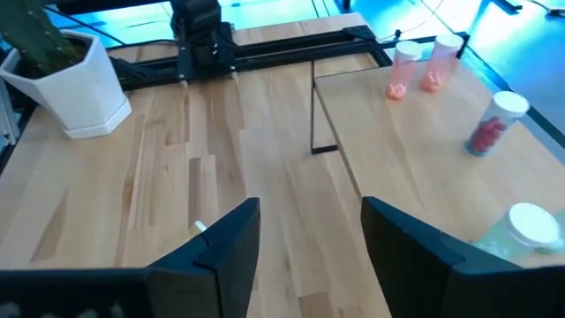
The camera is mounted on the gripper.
Query: A puck slides from the pink bottle at (409, 49) horizontally toward the left border of the image. Will it go over the image's central vertical line?
Result: Yes.
Query: Which side of the pink bottle at (409, 49) do I nudge, left or right, so it ends up farther from the middle of the image?
Result: Left.
Query: If the gripper moved right, as seen from its wrist camera, would that carry it toward the white cap at (532, 223)?
Result: Yes.
Query: First claim: the pink bottle at (409, 49) is closer to the camera than the white cap at (532, 223). Second claim: the white cap at (532, 223) is closer to the camera than the pink bottle at (409, 49). Which should be rejected, the second claim or the first claim?
Result: The first claim.
Query: Which of the white cap at (532, 223) or the pink bottle at (409, 49) would a wiper moving downward from the image's top border reach sooner?
Result: The pink bottle.
